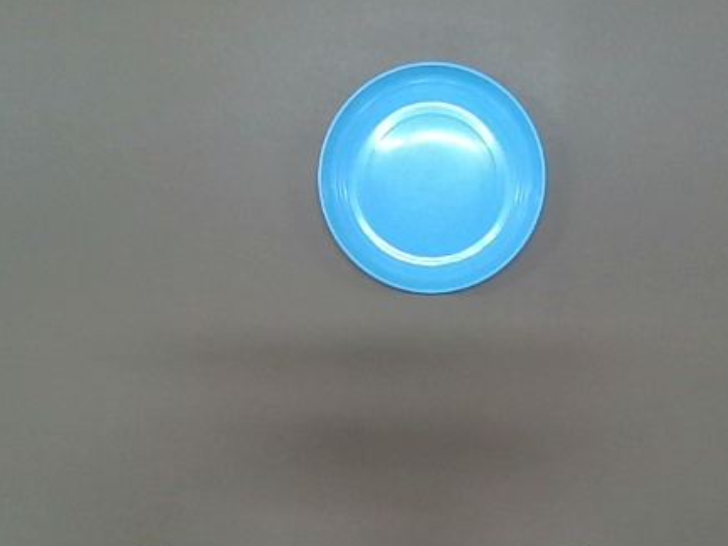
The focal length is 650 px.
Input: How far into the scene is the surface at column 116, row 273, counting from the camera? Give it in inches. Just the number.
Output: 24.7
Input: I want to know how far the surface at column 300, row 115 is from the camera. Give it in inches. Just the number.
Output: 23.5
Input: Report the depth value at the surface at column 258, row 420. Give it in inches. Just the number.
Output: 25.0
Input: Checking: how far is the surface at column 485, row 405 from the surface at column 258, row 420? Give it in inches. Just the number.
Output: 8.7
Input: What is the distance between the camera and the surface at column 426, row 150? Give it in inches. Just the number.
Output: 23.0
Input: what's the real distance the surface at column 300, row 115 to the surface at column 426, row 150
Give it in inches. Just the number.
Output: 4.6
